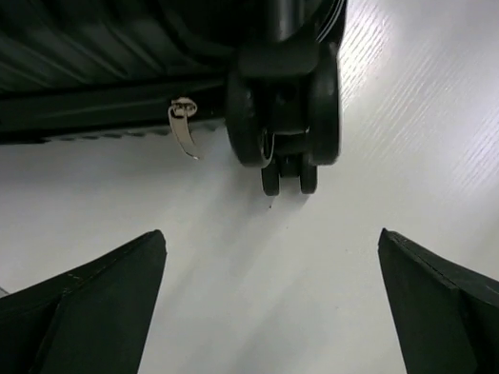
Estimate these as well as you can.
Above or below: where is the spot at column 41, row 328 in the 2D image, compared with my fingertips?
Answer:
Below.
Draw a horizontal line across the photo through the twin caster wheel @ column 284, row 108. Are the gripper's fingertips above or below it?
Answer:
Below.
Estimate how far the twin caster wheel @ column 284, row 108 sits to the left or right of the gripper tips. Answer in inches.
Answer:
Right: 0.2 inches.
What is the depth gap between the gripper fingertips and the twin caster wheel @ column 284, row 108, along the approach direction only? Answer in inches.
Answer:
1.6 inches.
